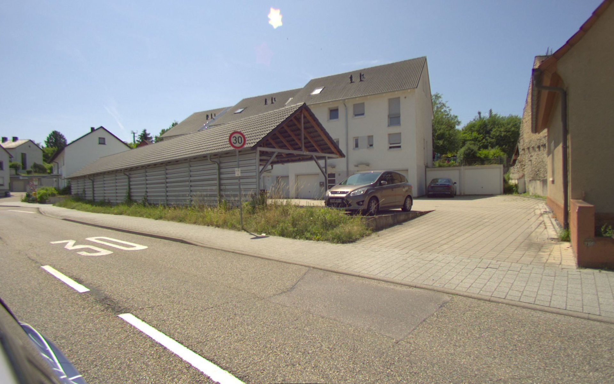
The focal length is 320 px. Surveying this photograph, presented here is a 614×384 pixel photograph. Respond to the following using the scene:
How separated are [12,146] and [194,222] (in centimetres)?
9497

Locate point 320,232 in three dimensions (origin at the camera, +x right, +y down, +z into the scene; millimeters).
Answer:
(507, 1127, 8810)

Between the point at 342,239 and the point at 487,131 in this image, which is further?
the point at 487,131

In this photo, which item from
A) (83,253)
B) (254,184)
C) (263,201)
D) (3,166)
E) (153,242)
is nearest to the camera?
(83,253)

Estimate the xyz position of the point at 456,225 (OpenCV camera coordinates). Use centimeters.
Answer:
(477, 104, 985)

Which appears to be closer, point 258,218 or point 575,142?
point 575,142

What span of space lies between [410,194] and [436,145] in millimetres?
36146

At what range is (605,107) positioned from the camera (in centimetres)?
677

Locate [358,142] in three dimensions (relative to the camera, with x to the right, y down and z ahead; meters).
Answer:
(4.69, -3.97, 26.76)

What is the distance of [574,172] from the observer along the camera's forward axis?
7.09 meters

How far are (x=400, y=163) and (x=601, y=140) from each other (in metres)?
18.3

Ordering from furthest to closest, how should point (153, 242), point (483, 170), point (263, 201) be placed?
point (483, 170) > point (263, 201) > point (153, 242)

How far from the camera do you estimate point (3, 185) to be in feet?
186

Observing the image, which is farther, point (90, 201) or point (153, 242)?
point (90, 201)

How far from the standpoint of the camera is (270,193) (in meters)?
10.7

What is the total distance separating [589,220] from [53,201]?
45.8 metres

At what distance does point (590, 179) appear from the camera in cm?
695

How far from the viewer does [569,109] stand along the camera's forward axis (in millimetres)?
7339

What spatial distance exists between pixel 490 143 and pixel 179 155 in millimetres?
77757

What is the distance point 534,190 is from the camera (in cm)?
2243

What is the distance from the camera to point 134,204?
20924mm

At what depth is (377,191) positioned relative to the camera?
1069cm

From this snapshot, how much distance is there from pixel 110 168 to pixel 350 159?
18.7m
